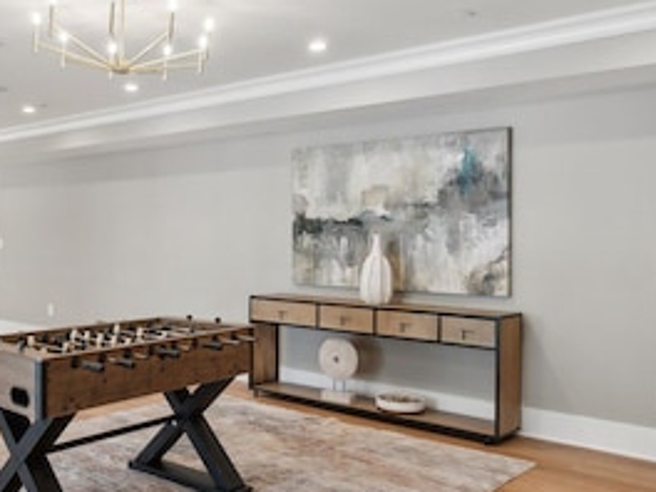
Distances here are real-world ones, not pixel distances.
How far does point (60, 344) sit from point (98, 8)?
1843 millimetres

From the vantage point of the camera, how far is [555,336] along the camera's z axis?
5.04 metres

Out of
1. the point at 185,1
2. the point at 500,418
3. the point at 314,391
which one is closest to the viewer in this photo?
the point at 185,1

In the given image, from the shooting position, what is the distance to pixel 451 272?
5351 mm

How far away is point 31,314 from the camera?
840 centimetres

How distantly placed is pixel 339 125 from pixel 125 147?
2414mm

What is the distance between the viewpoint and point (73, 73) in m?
5.10

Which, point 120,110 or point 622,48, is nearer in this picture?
point 622,48

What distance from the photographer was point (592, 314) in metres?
4.92

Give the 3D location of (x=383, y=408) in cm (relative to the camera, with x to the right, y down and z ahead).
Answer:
(35, 116, 526)

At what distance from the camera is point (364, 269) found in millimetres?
5515

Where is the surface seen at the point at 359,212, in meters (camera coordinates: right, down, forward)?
(0.20, -0.27, 5.73)

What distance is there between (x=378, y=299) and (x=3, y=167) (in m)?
5.84

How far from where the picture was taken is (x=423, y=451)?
182 inches

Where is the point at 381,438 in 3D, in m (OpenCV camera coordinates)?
(0.31, 1.27, 4.86)

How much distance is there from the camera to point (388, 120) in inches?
220

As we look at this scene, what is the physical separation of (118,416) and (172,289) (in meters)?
2.20

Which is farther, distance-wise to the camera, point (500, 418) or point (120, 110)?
point (120, 110)

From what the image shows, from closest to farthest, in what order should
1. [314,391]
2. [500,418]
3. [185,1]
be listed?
1. [185,1]
2. [500,418]
3. [314,391]

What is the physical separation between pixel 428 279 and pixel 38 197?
5246 millimetres

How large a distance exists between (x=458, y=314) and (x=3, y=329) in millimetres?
6238

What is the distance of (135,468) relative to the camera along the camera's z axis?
3.93 metres

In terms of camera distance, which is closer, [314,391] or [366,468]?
[366,468]
